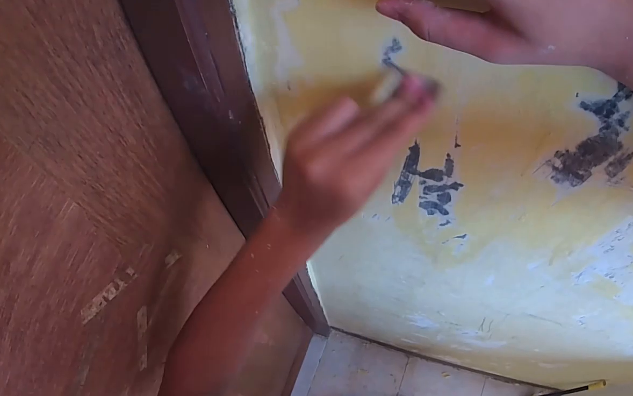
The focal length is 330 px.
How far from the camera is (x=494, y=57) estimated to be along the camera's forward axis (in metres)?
0.134

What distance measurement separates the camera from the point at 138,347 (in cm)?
31.4

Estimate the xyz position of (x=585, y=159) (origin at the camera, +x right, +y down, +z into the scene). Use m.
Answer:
(0.219, -0.041, 0.207)

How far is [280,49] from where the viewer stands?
0.259m

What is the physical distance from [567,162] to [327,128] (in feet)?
0.663

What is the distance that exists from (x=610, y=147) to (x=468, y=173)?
0.463 ft

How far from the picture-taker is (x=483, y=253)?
15.77 inches

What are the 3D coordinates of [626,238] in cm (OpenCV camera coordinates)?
(33.2, 3.0, 23.8)

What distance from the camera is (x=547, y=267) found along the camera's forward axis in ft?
1.167

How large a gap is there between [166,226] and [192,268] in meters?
0.088

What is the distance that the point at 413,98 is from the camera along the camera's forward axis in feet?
0.771

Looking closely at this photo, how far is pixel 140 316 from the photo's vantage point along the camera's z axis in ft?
1.032

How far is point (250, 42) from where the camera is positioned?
0.257 m

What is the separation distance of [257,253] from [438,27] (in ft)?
0.763

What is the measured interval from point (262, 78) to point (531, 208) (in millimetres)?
295

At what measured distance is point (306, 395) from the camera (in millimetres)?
1251

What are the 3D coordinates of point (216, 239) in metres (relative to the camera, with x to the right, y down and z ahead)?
(-0.138, 0.054, 0.441)
